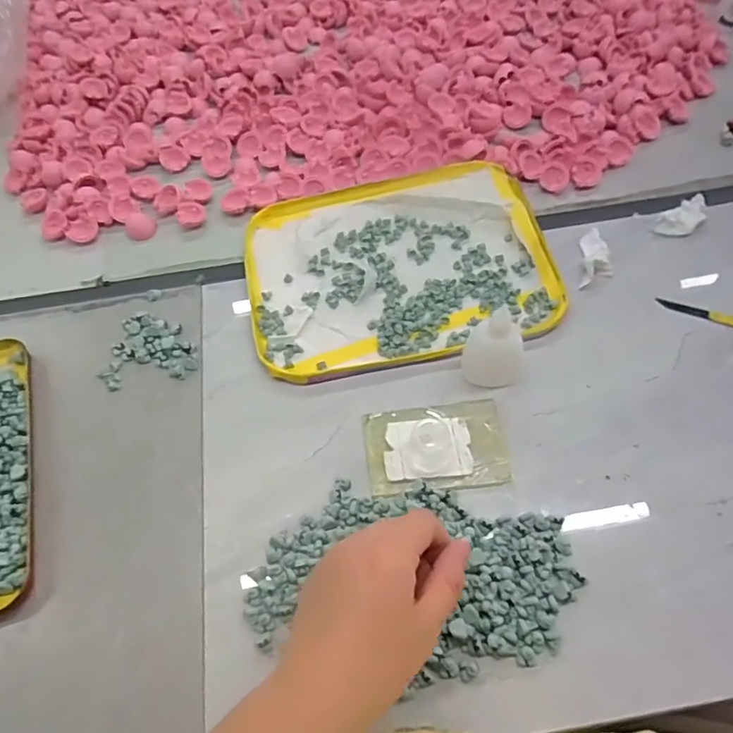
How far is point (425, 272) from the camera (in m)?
0.517
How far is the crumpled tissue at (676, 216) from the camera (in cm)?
54.1
